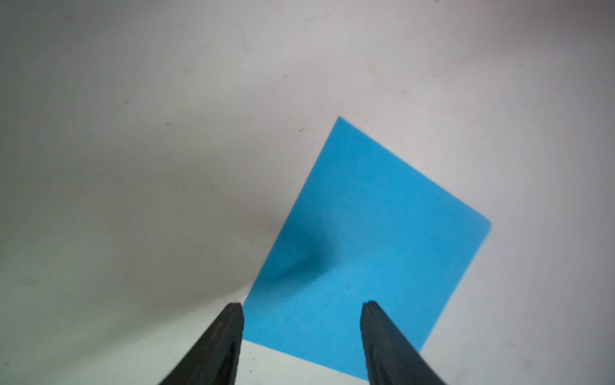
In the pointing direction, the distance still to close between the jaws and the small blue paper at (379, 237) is 3.1 cm.
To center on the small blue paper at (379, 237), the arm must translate right.
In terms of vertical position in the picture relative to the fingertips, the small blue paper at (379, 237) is further up.
